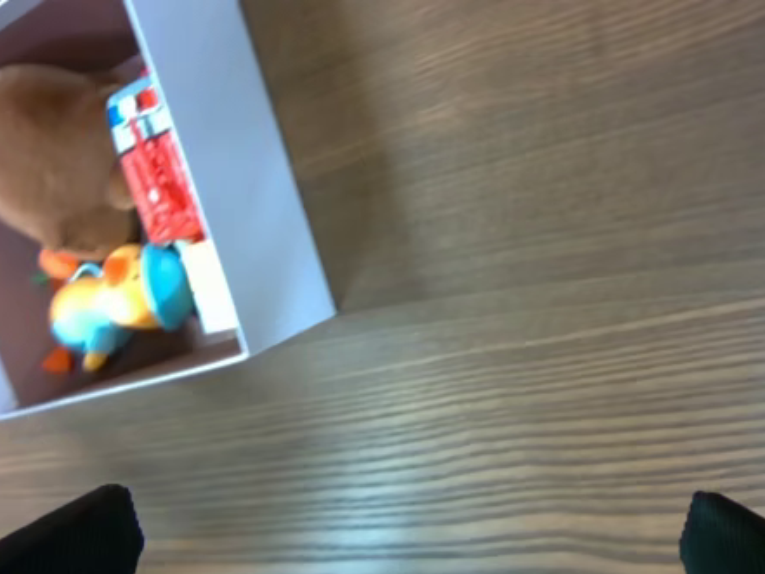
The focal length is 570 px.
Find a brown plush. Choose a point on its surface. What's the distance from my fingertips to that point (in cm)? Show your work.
Where the fingertips would meet: at (408, 516), depth: about 9.5 cm
Brown plush: at (26, 130), depth: about 27.9 cm
Ahead = object depth - fingertip depth = 27.9 - 9.5 = 18.4 cm
Right of the fingertips: about -19.1 cm
Down from the fingertips: about -12.5 cm
Total distance = sqrt(ahead^2 + right^2 + down^2) = sqrt(18.4^2 + (-19.1)^2 + (-12.5)^2) = 29.3 cm
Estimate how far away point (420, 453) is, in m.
0.340
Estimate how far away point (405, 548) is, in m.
0.358
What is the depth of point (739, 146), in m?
0.253
